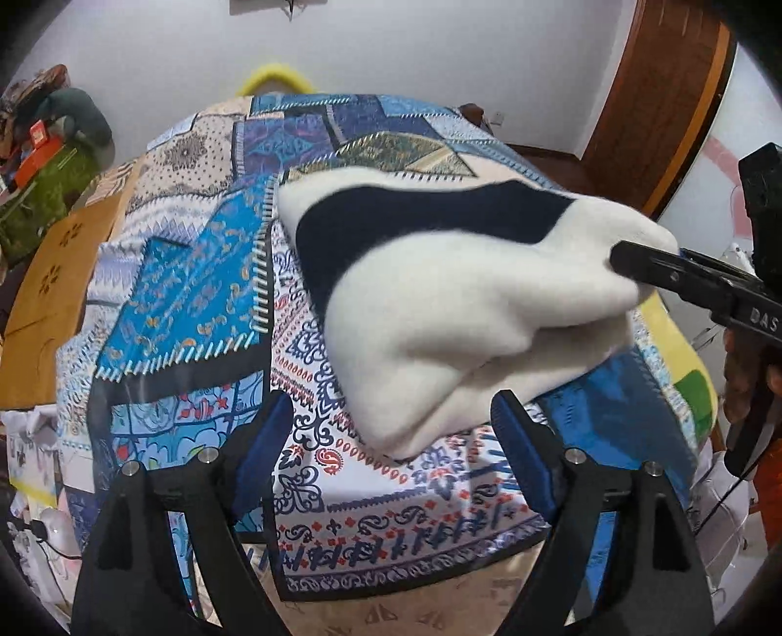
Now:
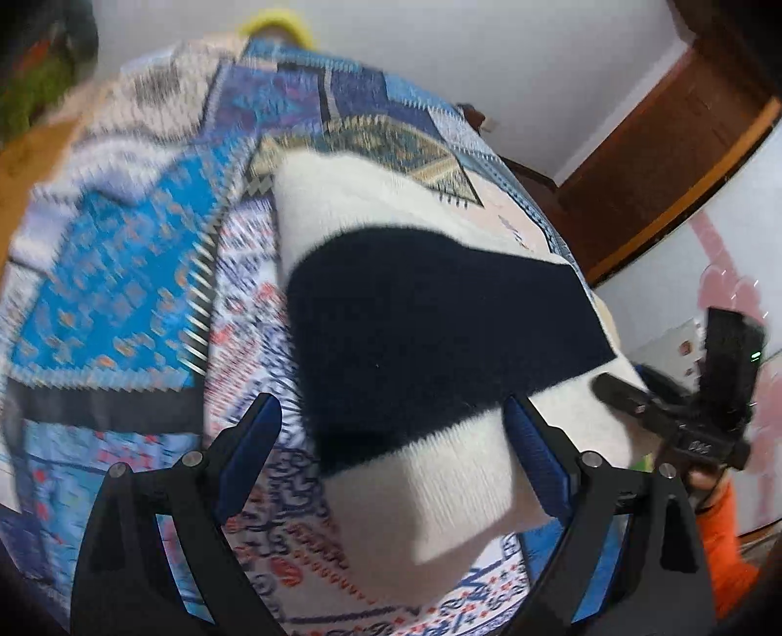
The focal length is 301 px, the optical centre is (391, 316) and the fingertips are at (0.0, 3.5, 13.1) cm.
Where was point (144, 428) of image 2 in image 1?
[220, 380]
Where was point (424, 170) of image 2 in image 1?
[420, 161]
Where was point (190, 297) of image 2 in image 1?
[253, 284]
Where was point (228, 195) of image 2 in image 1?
[270, 213]
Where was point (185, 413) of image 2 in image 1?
[253, 361]
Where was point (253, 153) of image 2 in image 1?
[282, 182]
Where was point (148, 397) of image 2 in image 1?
[223, 358]
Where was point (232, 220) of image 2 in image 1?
[277, 228]
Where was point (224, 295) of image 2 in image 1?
[278, 277]
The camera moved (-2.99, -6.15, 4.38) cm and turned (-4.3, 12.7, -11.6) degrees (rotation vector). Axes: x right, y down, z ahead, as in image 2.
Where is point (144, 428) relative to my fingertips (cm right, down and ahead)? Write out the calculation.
In image 1: (220, 380)
Lens distortion: too large to triangulate
Depth ≈ 12.1 cm
Right of the camera ≈ -14.4 cm
Down from the camera ≈ 6.5 cm
From the fingertips = (right, down, depth) − fingertips = (-14.4, 6.5, 12.1) − (0.0, 3.5, 13.1) = (-14.4, 3.0, -1.0) cm
Between the fingers? no
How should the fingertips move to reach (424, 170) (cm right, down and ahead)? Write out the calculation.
In image 1: (420, 161)
Lens distortion: too large to triangulate
Depth ≈ 28.0 cm
Right of the camera ≈ 3.4 cm
Down from the camera ≈ -14.8 cm
From the fingertips = (right, down, depth) − fingertips = (3.4, -14.8, 28.0) − (0.0, 3.5, 13.1) = (3.4, -18.3, 14.9) cm
Between the fingers? no
